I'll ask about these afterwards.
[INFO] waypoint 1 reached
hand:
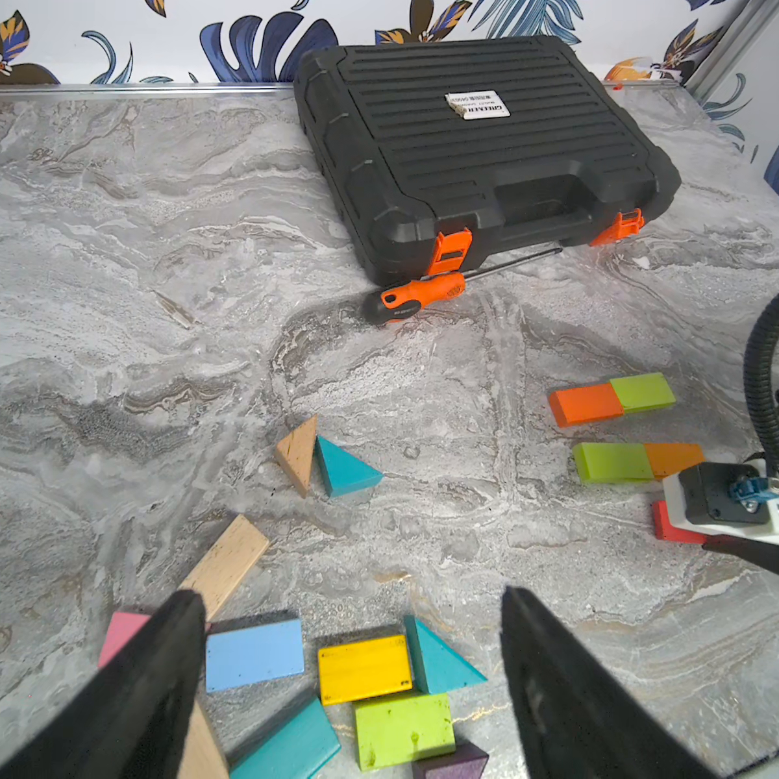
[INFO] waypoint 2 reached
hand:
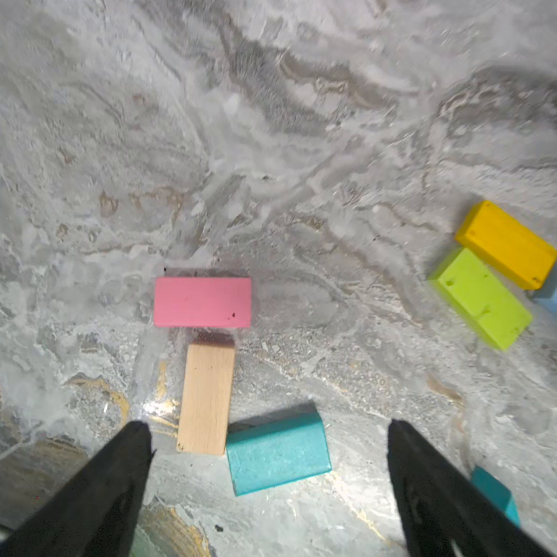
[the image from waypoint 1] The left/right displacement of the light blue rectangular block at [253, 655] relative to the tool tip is 0.064m left.
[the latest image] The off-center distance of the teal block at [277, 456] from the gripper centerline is 0.005m right.
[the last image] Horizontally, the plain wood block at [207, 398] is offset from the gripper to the left.
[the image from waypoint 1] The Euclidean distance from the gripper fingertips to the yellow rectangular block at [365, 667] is 0.227m.
